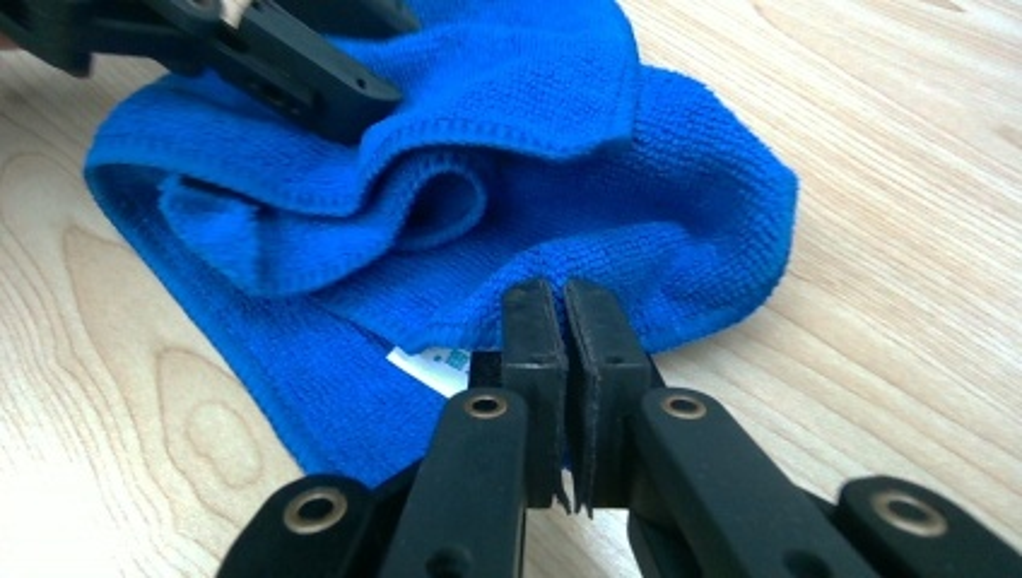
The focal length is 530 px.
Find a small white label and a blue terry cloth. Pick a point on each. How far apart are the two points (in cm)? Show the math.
Small white label: at (437, 367), depth: about 11.0 cm
Blue terry cloth: at (512, 138), depth: about 10.8 cm
Gap in the image plane: about 5.0 cm
Depth gap = 11.0 - 10.8 = 0.2 cm
Straight-line distance = sqrt(gap in the image plane^2 + depth gap^2) = sqrt(5.0^2 + 0.2^2) = 5.0 cm
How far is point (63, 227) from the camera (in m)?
0.15
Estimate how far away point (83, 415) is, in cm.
12.6
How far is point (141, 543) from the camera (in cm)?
11.1
